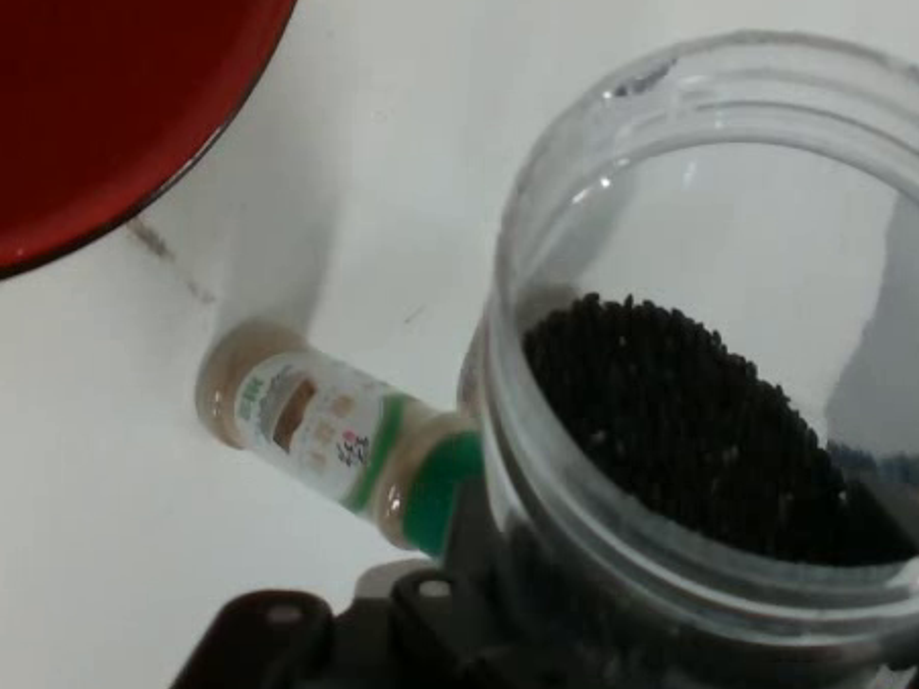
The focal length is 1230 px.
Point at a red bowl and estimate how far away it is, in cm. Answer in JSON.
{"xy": [43, 54], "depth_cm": 23.5}
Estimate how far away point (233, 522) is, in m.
0.38
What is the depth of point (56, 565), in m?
0.33
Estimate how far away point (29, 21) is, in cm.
23.7
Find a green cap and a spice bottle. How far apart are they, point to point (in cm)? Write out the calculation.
Green cap: pixel (455, 461), depth ≈ 29.9 cm
Spice bottle: pixel (392, 457), depth ≈ 30.6 cm
Gap in the image plane ≈ 1.6 cm
Depth gap = 30.6 − 29.9 = 0.7 cm
Straight-line distance = √(gap in the image plane² + depth gap²) = √(1.6² + 0.7²) = 1.7 cm
